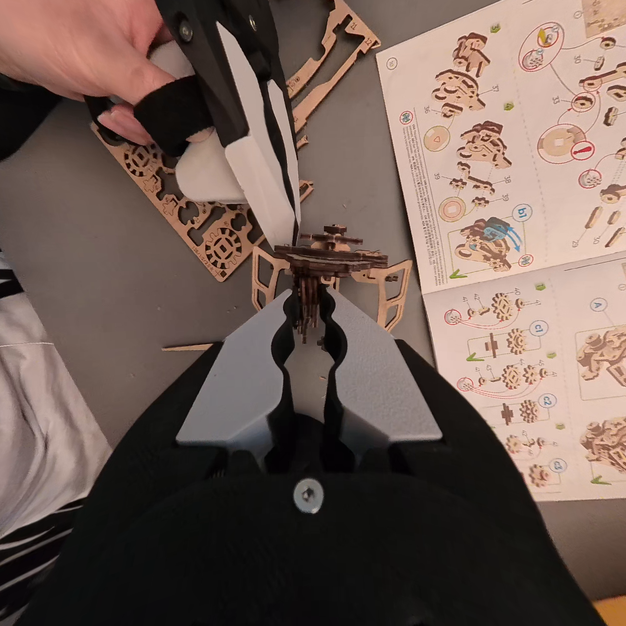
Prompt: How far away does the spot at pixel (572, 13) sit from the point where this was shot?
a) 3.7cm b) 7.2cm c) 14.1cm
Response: c

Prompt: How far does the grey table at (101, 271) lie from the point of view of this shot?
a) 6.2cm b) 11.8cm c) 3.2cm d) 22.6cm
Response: d

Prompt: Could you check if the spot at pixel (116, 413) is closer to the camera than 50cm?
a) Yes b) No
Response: a

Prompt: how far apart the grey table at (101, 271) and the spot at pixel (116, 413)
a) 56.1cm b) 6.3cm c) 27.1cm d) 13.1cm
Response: d

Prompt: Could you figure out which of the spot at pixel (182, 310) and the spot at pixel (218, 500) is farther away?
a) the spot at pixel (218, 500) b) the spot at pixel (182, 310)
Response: b

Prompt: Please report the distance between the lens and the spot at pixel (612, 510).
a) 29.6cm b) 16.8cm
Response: b

